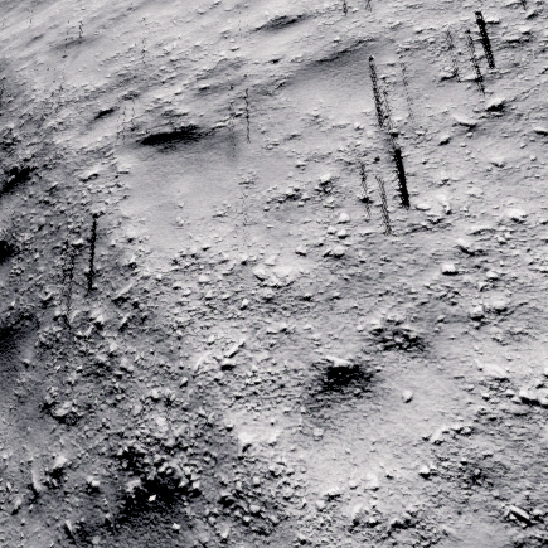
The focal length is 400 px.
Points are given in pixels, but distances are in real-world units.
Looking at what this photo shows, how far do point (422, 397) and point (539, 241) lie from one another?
3.91 ft

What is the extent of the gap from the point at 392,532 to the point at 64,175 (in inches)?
165

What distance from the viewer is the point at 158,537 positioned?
2.37 metres

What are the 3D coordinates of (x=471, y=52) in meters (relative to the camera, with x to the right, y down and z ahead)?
(1.64, -1.88, 3.53)

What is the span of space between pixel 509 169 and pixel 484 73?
1030 millimetres

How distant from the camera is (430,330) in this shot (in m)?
2.46

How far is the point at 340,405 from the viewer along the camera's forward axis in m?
2.35

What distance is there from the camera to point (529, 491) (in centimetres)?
203

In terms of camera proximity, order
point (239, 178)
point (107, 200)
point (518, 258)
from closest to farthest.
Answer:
point (518, 258) < point (239, 178) < point (107, 200)

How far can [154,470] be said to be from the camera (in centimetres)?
252

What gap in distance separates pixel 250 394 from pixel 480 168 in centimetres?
219

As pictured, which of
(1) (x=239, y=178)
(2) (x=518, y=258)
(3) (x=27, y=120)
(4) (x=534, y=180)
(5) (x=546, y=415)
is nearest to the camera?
(5) (x=546, y=415)

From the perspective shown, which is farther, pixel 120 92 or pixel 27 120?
pixel 27 120

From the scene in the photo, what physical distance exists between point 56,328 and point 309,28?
400 centimetres

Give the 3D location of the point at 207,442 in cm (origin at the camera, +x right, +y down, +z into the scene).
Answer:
(-41, 100, 244)

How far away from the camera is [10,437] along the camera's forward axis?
123 inches

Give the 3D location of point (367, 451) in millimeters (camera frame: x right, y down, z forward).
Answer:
(459, 903, 2216)

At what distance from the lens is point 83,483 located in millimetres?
2694

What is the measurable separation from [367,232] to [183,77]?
3098 mm

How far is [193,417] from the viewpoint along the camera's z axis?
2528 millimetres

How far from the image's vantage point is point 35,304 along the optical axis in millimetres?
3538

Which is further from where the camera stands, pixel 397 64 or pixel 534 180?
pixel 397 64

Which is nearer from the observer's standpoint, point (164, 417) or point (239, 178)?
point (164, 417)
